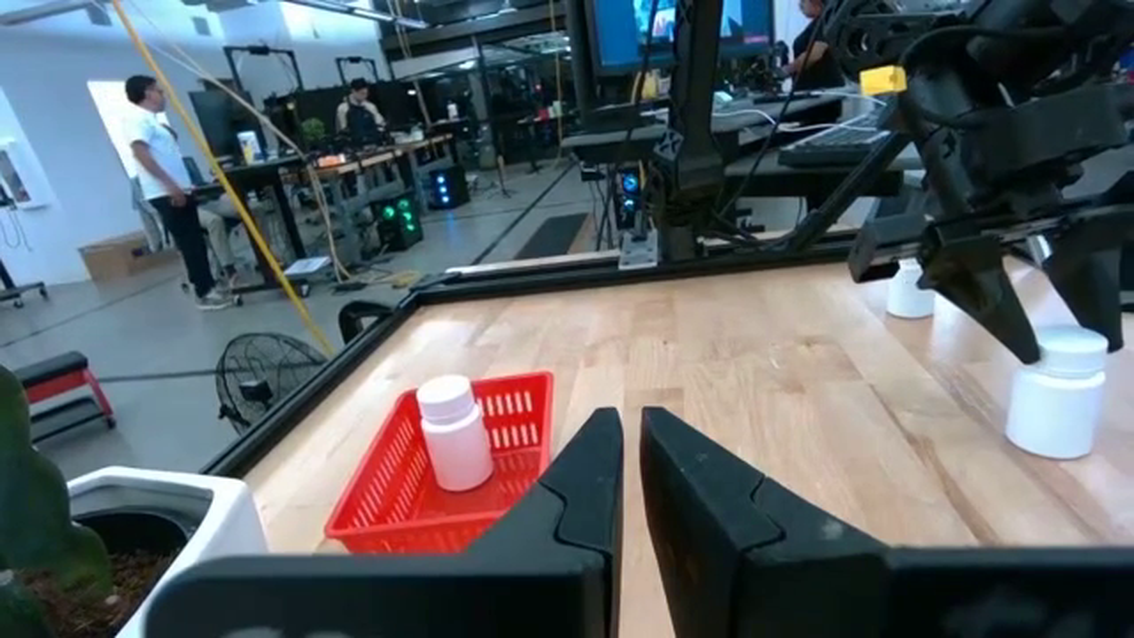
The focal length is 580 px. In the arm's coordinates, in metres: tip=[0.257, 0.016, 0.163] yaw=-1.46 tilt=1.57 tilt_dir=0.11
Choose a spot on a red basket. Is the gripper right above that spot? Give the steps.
Red basket: pixel (438, 521)
Where the gripper would land: below the picture
Error right in the picture ~ -0.093 m
Error up in the picture ~ 0.130 m
Picture right, in the arm's axes = (cos(yaw), sin(yaw)) = (cos(-1.46), sin(-1.46)) = (0.111, -0.994)
Picture up, in the arm's axes = (-sin(yaw), cos(yaw)) = (0.994, 0.111)
Move = error right * picture right + error up * picture up = -0.093 * (0.111, -0.994) + 0.130 * (0.994, 0.111) = (0.119, 0.107) m
Target = tip + move = (0.257, 0.016) + (0.119, 0.107) = (0.376, 0.123) m
Distance to move = sqrt(0.119**2 + 0.107**2) = 0.160 m
Lined up (within 0.02 m)? 0.160 >= 0.02, so no
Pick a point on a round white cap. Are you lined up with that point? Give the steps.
Round white cap: pixel (1072, 346)
Where the gripper would land: below the picture
Error right in the picture ~ 0.250 m
Error up in the picture ~ 0.193 m
Picture right, in the arm's axes = (cos(yaw), sin(yaw)) = (cos(-1.46), sin(-1.46)) = (0.111, -0.994)
Picture up, in the arm's axes = (-sin(yaw), cos(yaw)) = (0.994, 0.111)
Move = error right * picture right + error up * picture up = 0.250 * (0.111, -0.994) + 0.193 * (0.994, 0.111) = (0.220, -0.227) m
Target = tip + move = (0.257, 0.016) + (0.220, -0.227) = (0.477, -0.211) m
Distance to move = sqrt(0.220**2 + (-0.227)**2) = 0.316 m
Lined up (within 0.02 m)? 0.316 >= 0.02, so no
